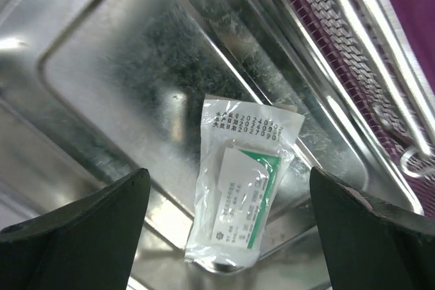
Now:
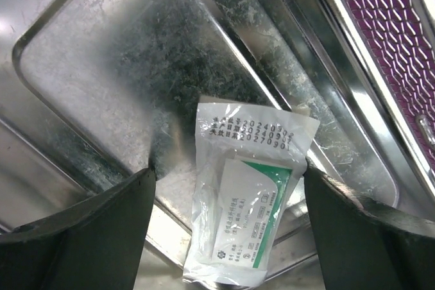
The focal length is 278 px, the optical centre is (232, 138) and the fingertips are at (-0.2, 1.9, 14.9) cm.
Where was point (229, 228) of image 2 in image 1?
[227, 211]
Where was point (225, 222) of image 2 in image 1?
[224, 205]
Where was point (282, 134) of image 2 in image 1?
[273, 127]
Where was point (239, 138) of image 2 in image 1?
[237, 130]
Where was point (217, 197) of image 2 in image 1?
[217, 182]
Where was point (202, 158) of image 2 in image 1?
[206, 147]
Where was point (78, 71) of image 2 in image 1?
[92, 77]
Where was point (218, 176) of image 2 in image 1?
[218, 163]
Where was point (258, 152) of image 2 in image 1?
[253, 142]
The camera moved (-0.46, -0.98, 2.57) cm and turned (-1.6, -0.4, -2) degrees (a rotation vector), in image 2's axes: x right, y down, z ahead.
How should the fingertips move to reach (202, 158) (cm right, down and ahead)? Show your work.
In image 1: (206, 147)
Lens distortion: small
Without the rotation = (206, 147) rotated by (1.6, 0.4, 2) degrees = (208, 138)
Parallax in y = 138 - 158 = -20 px
Pixels from centre = 138 - 138 = 0 px
Depth = (focal length * move down - pixels from centre * move ahead) / parallax = (278 * (-0.98) - 0 * 2.57) / (-20) = (-272.44 - 0) / (-20) = -272.44 / (-20) = 13.6 cm
Right of the camera = (x - centre x) * depth / focal length = (202 - 232) * 13.6 / 278 = -1.5 cm
Down from the camera = (y - centre y) * depth / focal length = (158 - 138) * 13.6 / 278 = 1.0 cm
Offset = (right, down, depth) - fingertips = (-1.5, 1.0, 13.6) - (-0.2, 1.9, 14.9) = (-1.3, -0.9, -1.3) cm
Between the fingers? maybe
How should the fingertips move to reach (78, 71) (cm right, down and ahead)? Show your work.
In image 1: (92, 77)
Lens distortion: small
Without the rotation = (92, 77) rotated by (1.6, 0.4, 2) degrees = (96, 64)
Parallax in x = 96 - 78 = 18 px
Pixels from centre = 96 - 232 = -136 px
Depth = (focal length * move right - pixels from centre * move ahead) / parallax = (278 * (-0.46) - (-136) * 2.57) / 18 = (-127.88 - (-349.52)) / 18 = 221.64 / 18 = 12.3 cm
Right of the camera = (x - centre x) * depth / focal length = (78 - 232) * 12.3 / 278 = -6.8 cm
Down from the camera = (y - centre y) * depth / focal length = (71 - 138) * 12.3 / 278 = -3.0 cm
Offset = (right, down, depth) - fingertips = (-6.8, -3.0, 12.3) - (-0.2, 1.9, 14.9) = (-6.6, -4.9, -2.6) cm
Between the fingers? no
